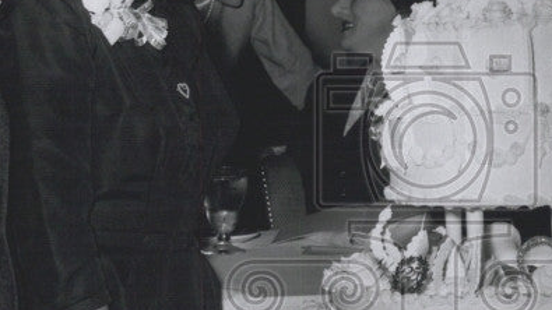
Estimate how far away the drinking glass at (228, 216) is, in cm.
267.2
